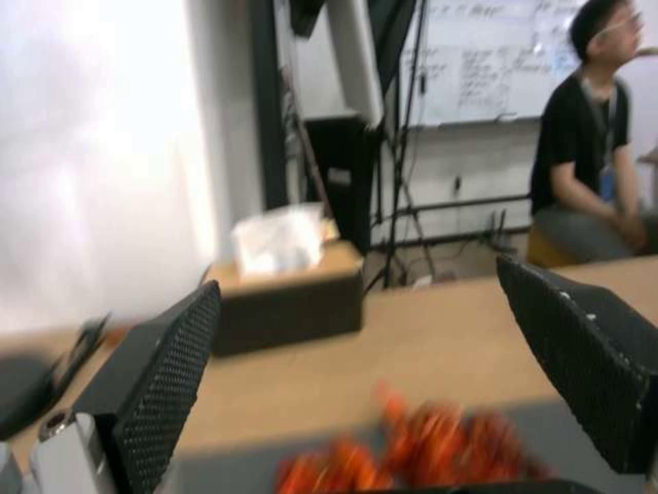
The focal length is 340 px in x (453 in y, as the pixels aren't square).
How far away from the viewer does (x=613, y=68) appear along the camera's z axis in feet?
4.706

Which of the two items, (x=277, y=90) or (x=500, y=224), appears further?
(x=500, y=224)

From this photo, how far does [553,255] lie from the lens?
1629mm

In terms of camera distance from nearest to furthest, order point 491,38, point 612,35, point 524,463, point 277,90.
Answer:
point 524,463, point 277,90, point 612,35, point 491,38

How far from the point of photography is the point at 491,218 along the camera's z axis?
275.3cm

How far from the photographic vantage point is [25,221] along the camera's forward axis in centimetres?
50.6

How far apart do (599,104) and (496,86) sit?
844mm

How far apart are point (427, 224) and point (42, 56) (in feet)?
8.424

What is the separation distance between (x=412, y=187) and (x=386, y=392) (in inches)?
93.55

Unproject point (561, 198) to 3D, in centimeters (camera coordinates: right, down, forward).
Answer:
(110.4, -18.8, 155.3)

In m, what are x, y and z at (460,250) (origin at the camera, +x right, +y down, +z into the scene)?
(1.042, -0.008, 2.609)

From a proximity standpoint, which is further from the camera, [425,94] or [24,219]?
[425,94]

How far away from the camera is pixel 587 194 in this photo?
1500 mm

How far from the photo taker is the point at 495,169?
2.649 metres

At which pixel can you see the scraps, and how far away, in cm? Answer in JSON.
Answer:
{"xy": [425, 445], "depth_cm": 30.0}

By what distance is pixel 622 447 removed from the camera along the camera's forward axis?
0.071 metres

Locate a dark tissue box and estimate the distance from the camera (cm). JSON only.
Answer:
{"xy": [287, 301], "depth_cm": 46.4}

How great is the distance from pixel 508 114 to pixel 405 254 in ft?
3.391

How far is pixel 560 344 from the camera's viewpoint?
89 millimetres
